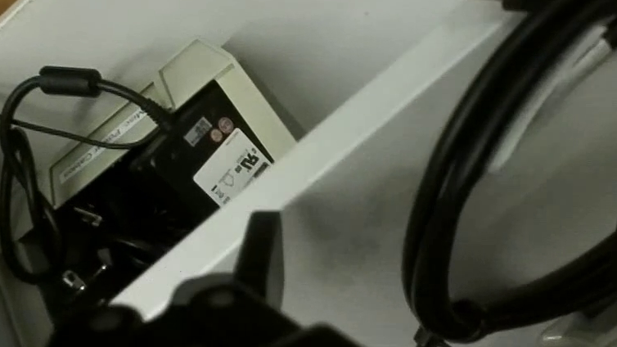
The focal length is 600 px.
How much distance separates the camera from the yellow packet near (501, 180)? Can't see any yellow packet.
